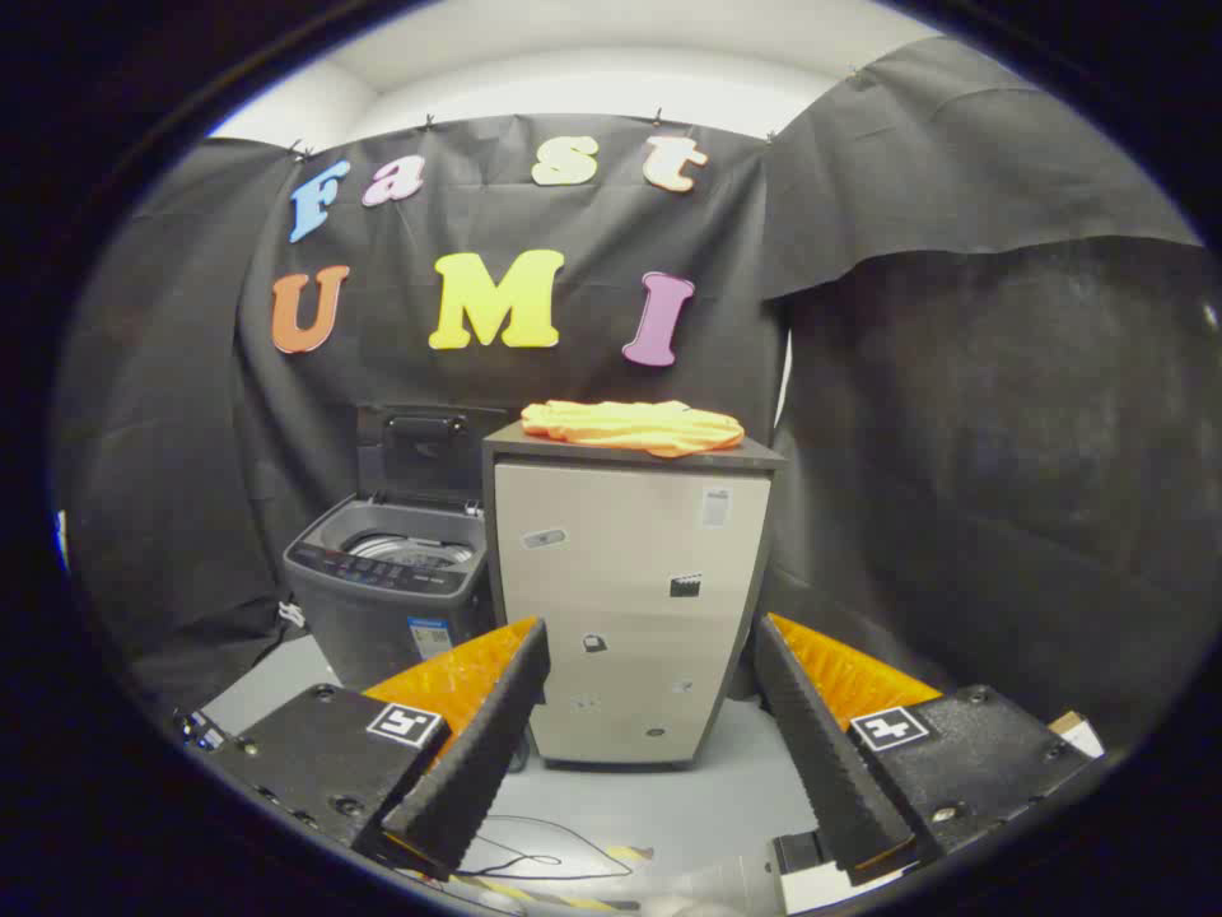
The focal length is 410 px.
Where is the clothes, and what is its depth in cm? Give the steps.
Pixel: (633, 426)
Opposite edges: (522, 428), (745, 430)
Apparent span = √((745 - 522)² + (430 - 428)²) = 223 px
Physical span ≈ 29.5 cm
Distance = focal length · physical span / apparent span = 410 · 29.5 / 223 = 54.2 cm
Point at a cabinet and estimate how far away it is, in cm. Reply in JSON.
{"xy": [633, 599], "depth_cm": 49.9}
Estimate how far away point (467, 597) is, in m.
0.470
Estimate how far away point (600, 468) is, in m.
0.472
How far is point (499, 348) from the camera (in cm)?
98.5
